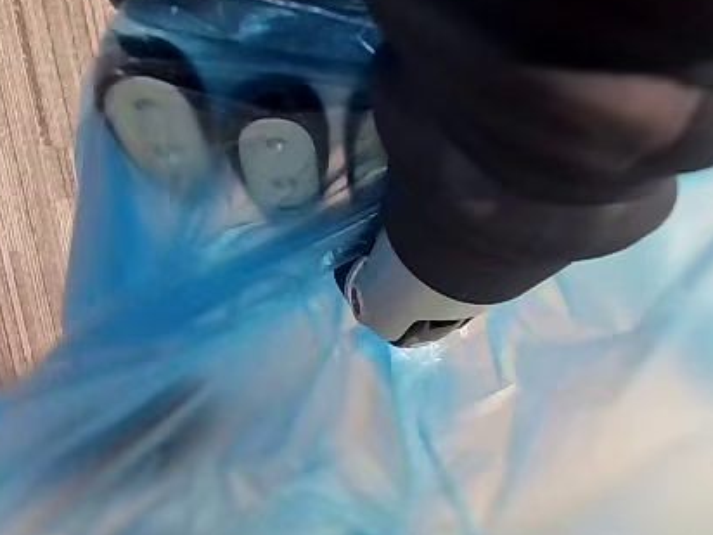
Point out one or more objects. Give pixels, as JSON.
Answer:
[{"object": "blue bag", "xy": [272, 466]}]

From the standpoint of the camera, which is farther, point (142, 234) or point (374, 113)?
point (142, 234)

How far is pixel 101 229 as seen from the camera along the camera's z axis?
0.444ft

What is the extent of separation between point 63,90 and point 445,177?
2.030 feet

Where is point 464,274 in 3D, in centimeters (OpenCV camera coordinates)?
(1.8, 0.1, 8.5)

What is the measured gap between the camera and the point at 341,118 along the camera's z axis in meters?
0.10

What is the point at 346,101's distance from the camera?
0.09m

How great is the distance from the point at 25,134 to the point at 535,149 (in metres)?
0.62

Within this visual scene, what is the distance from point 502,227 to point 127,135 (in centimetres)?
8.2

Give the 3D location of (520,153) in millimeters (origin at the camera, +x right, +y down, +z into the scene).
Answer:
(19, -13, 58)

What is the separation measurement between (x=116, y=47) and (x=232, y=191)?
1.33 inches

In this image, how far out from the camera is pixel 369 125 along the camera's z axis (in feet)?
0.30

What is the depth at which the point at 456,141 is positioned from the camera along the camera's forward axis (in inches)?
2.48

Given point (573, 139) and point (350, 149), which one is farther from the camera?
point (350, 149)

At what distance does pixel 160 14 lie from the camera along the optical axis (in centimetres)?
9.7

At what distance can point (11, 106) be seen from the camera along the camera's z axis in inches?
21.39

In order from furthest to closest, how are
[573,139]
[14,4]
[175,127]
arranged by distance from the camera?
[14,4] > [175,127] > [573,139]

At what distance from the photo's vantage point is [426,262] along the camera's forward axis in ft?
0.28
